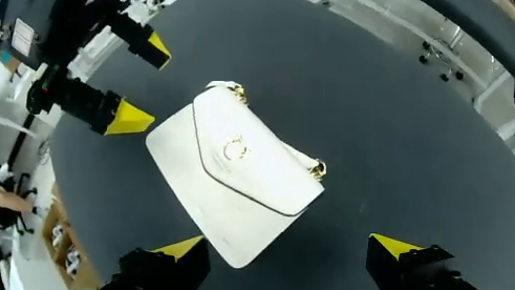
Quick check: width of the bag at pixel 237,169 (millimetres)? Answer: 132 millimetres wide.
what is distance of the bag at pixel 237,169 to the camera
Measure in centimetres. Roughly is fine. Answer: Maybe 23 centimetres.
